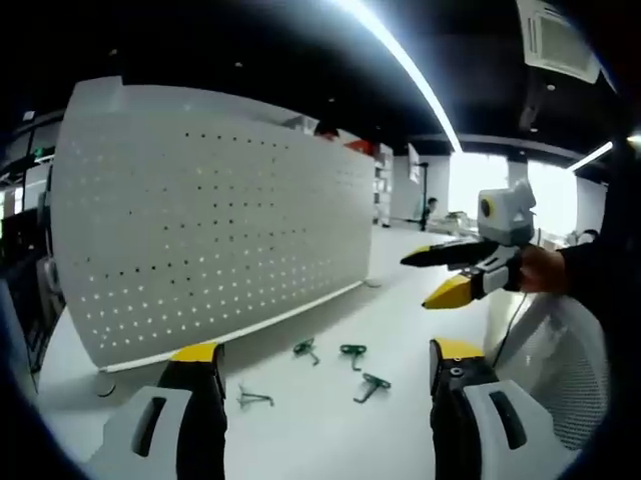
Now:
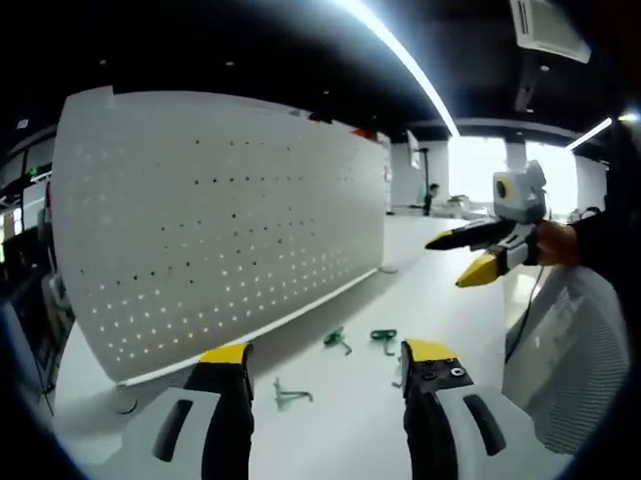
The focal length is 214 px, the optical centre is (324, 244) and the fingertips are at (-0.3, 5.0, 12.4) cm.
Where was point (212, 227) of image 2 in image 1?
[205, 230]
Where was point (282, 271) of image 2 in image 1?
[272, 276]
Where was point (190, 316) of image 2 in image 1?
[173, 313]
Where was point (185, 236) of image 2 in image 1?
[178, 237]
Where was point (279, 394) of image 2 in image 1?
[242, 395]
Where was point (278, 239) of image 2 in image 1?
[270, 246]
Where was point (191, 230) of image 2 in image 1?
[184, 231]
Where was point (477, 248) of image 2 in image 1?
[455, 268]
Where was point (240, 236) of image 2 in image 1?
[233, 240]
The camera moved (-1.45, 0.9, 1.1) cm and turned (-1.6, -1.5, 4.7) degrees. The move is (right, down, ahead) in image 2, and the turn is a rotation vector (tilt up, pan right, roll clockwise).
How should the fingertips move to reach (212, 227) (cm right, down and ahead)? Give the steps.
In image 1: (205, 230)
Lens distortion: too large to triangulate
Depth: about 25.8 cm
Right of the camera: about -15.0 cm
Down from the camera: about -2.3 cm
Offset = (right, down, depth) - fingertips = (-15.0, -2.3, 25.8) - (-0.3, 5.0, 12.4) = (-14.7, -7.3, 13.4) cm
Is that point where the fingertips would close? no
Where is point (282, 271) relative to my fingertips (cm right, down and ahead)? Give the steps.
In image 1: (272, 276)
Lens distortion: small
With the camera's turn undone = (272, 276) rotated by (1.6, 1.5, -4.7) degrees = (281, 274)
Shift in y = 274 - 271 = 3 px, too small to triangulate
Depth: about 36.0 cm
Right of the camera = (x - centre x) * depth / focal length = (282 - 324) * 36.0 / 214 = -7.1 cm
Down from the camera = (y - centre y) * depth / focal length = (271 - 244) * 36.0 / 214 = 4.5 cm
Offset = (right, down, depth) - fingertips = (-7.1, 4.5, 36.0) - (-0.3, 5.0, 12.4) = (-6.8, -0.5, 23.6) cm
Is that point where the fingertips would close? no
